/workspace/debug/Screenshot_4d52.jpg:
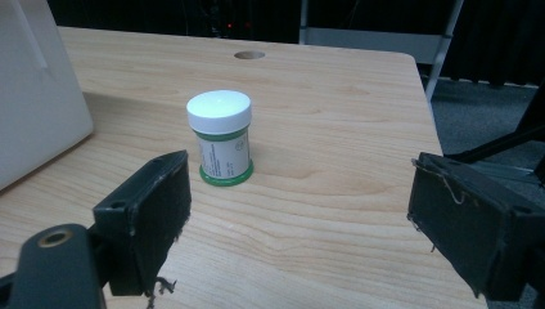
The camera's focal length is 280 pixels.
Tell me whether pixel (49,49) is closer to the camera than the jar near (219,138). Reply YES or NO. NO.
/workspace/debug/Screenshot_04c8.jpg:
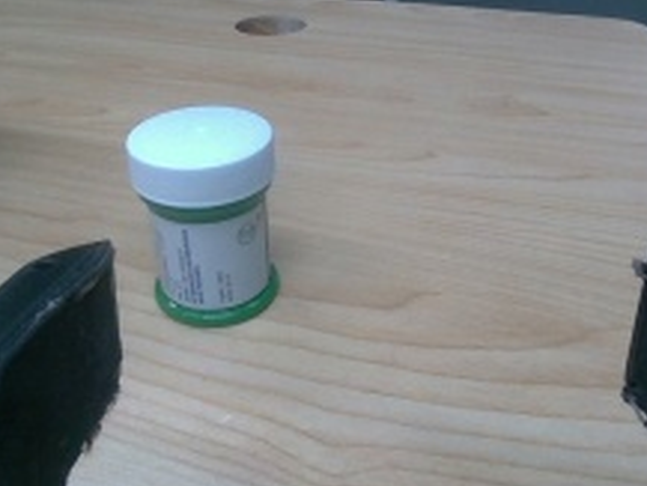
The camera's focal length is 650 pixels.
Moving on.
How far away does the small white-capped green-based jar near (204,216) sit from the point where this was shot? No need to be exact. About 173 millimetres.
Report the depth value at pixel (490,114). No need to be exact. About 322 millimetres.
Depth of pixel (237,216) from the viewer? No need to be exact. About 177 millimetres.
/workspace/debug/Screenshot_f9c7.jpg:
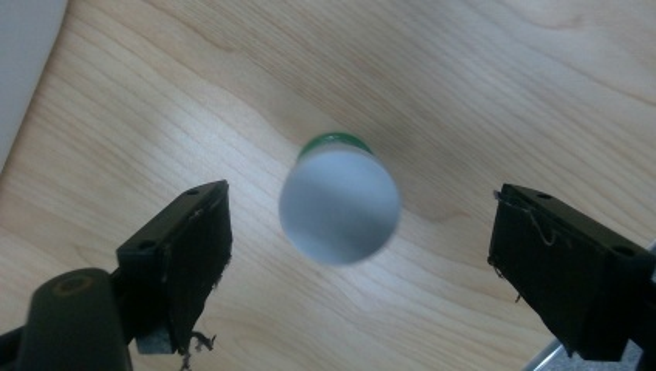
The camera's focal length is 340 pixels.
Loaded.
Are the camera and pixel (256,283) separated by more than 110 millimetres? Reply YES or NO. YES.
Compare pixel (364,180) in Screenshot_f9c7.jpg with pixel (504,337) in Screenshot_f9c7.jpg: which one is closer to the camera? Pixel (364,180) in Screenshot_f9c7.jpg.
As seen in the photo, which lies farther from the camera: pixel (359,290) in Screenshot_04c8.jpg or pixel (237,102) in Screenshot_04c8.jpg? Pixel (237,102) in Screenshot_04c8.jpg.
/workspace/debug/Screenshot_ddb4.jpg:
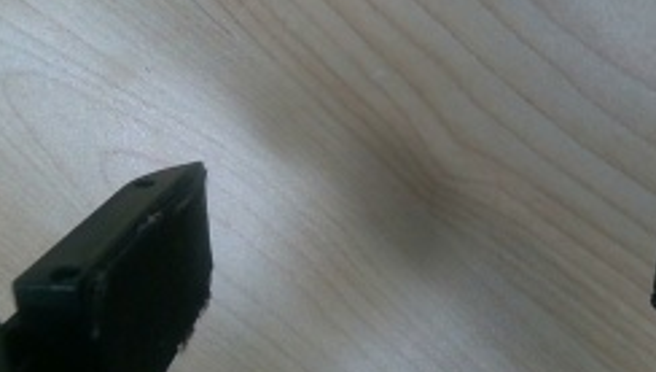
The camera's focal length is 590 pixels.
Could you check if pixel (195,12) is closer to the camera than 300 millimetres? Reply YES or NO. YES.
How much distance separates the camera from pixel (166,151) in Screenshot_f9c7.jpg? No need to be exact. About 159 millimetres.
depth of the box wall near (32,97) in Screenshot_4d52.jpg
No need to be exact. About 192 millimetres.
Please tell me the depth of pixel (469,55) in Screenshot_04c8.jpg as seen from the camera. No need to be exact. About 394 millimetres.
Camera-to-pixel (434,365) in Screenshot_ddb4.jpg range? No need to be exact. About 163 millimetres.
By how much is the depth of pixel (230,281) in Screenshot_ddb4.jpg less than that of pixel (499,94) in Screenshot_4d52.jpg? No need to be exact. 1489 millimetres.
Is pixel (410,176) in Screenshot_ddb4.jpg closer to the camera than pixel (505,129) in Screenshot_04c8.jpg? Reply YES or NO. YES.
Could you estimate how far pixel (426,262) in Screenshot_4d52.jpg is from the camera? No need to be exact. About 144 millimetres.
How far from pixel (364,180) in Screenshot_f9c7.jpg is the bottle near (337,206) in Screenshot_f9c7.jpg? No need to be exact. About 12 millimetres.
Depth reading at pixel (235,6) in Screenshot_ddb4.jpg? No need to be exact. About 144 millimetres.
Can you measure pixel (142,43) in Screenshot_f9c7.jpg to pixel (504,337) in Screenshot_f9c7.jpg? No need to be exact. About 237 millimetres.
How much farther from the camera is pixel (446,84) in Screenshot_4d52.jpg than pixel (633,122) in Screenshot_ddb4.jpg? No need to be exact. 1626 millimetres.
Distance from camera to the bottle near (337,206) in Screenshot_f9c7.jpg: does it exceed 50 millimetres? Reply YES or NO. YES.
